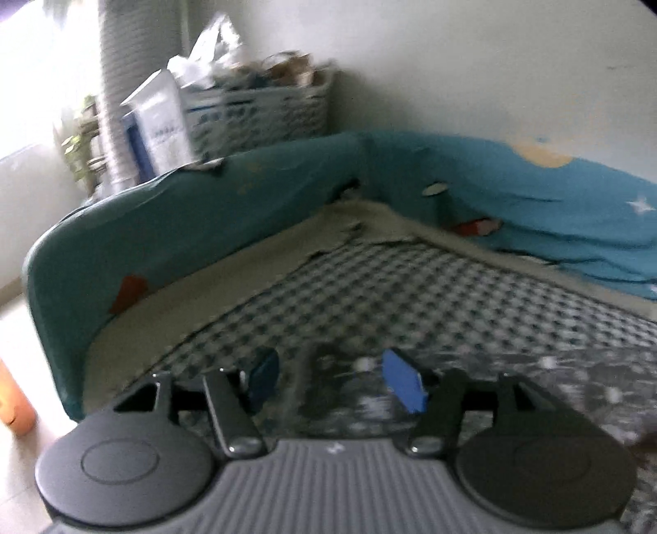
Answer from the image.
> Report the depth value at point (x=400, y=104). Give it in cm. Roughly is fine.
It's about 55 cm away.
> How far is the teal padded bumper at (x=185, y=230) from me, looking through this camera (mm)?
About 341 mm from the camera.
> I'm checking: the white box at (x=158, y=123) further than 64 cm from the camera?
no
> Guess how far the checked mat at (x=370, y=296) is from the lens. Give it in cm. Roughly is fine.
Estimated at 36 cm.
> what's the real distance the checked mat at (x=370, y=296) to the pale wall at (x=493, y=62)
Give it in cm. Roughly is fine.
approx 47 cm
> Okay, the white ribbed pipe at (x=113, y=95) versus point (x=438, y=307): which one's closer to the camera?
It's point (x=438, y=307).
